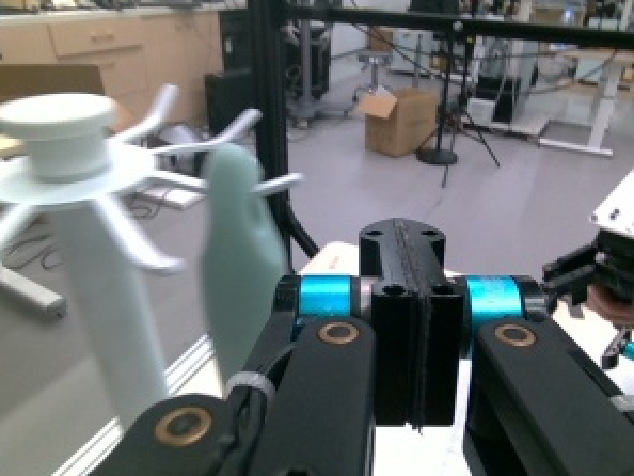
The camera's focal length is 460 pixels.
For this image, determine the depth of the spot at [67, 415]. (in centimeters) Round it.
Depth: 131 cm.

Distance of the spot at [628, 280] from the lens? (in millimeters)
It's about 426 mm away.

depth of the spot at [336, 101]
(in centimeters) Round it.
That's 406 cm.

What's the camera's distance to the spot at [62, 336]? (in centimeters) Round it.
Maybe 159 cm.

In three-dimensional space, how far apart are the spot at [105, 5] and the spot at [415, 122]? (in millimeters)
roughly 1973 mm

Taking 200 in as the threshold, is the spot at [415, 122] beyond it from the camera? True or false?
False.

